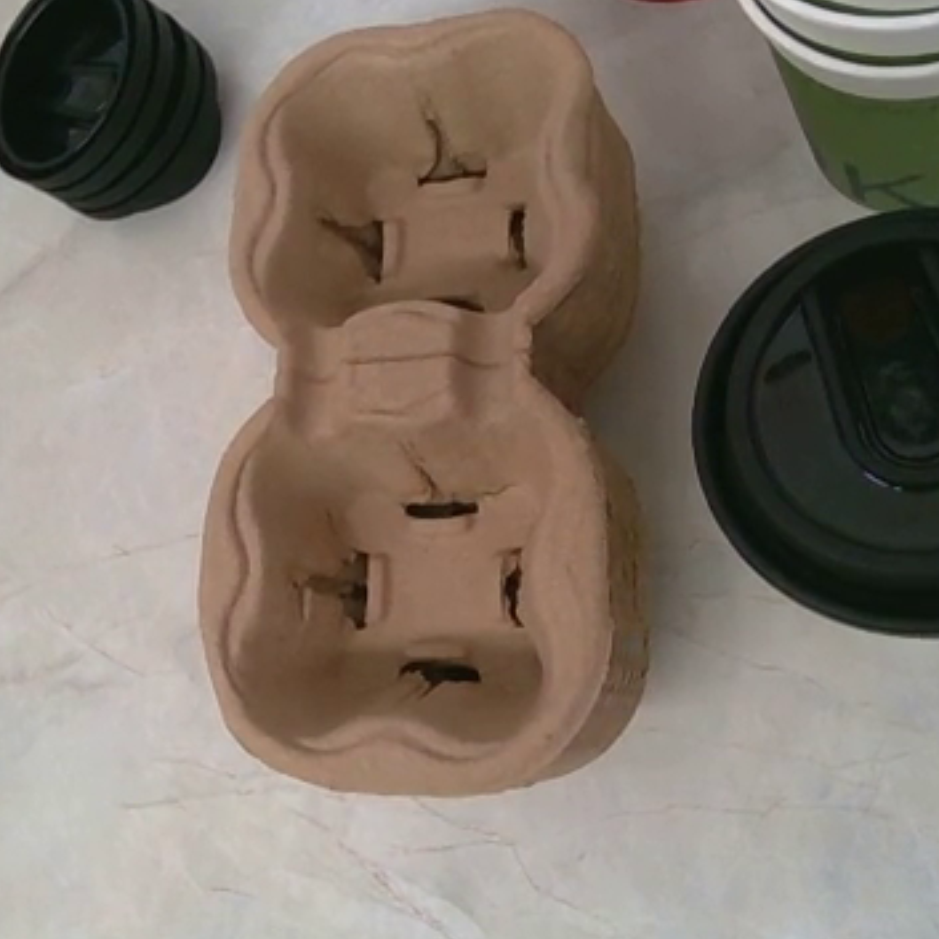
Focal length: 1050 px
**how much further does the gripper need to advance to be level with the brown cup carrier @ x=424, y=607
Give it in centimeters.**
18.4 cm.

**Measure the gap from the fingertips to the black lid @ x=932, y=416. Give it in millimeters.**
147 mm.

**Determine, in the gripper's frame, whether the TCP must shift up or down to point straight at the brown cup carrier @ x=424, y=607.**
Down.

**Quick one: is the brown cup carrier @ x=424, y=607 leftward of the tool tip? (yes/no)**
Yes.

